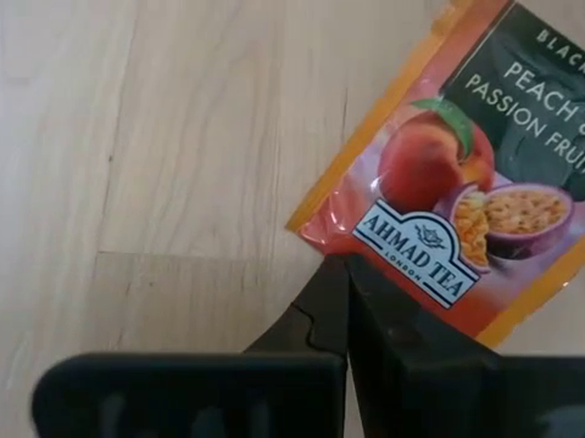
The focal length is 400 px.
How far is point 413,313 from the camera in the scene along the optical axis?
7.5 cm

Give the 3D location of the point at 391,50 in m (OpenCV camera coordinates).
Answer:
(0.030, -0.050, 0.117)

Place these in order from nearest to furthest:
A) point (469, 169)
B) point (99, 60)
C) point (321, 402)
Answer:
point (321, 402) < point (469, 169) < point (99, 60)

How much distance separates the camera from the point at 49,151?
107mm

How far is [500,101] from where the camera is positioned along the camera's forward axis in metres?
0.087

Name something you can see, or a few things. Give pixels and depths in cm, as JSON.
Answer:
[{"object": "orange sachet", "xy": [500, 158], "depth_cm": 8.9}]

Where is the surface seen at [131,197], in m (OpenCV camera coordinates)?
(-0.043, -0.006, 0.106)

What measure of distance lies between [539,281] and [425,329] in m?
0.044

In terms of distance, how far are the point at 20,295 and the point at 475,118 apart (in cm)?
11.9

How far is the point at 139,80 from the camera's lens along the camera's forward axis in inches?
4.39

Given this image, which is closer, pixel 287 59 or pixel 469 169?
pixel 469 169

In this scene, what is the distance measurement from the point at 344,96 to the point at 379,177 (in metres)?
0.030

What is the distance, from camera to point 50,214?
0.341 feet

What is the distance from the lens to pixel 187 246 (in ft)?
0.343

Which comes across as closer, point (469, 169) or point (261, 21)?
point (469, 169)

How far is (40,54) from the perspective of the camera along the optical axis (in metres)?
0.111

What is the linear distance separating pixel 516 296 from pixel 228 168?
0.080m

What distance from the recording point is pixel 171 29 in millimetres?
114
